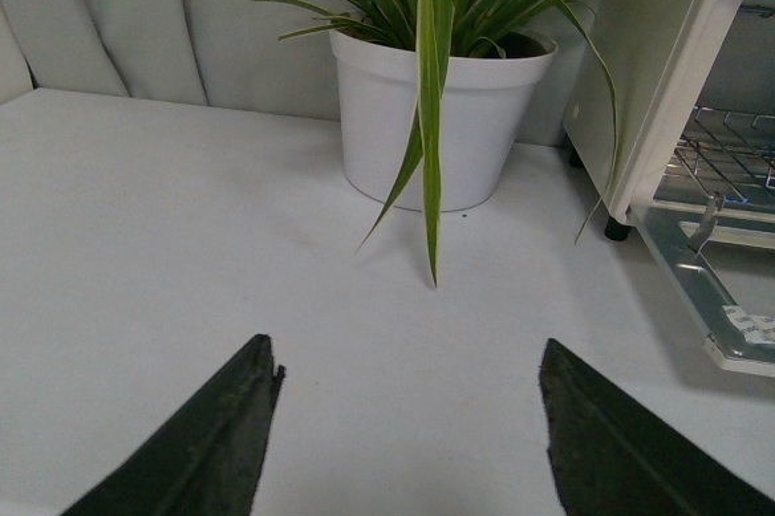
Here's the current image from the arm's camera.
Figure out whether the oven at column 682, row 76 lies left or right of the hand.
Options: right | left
right

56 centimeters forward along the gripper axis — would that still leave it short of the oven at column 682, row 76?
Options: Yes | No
No

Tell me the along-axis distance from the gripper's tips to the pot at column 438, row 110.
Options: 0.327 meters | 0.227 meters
0.227 meters

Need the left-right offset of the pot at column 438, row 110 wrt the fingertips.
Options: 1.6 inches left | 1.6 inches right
1.6 inches right

